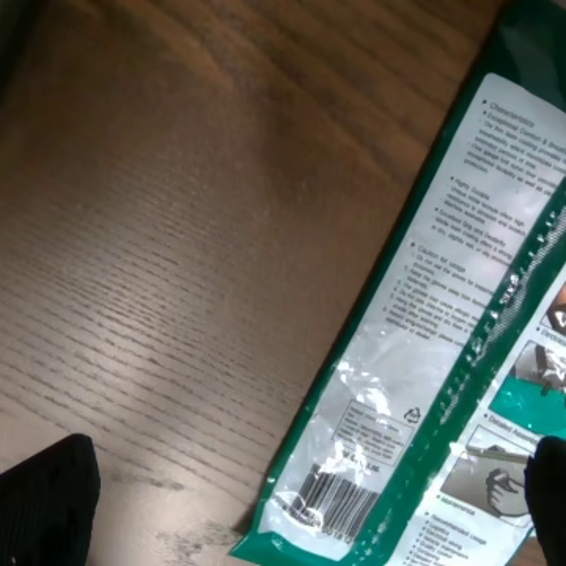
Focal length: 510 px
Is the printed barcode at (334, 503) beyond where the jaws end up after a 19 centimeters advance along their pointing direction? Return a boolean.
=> False
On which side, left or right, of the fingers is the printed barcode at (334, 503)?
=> Right.
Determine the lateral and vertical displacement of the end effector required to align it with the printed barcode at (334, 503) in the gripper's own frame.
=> 1.3 centimeters right, 13.6 centimeters down.
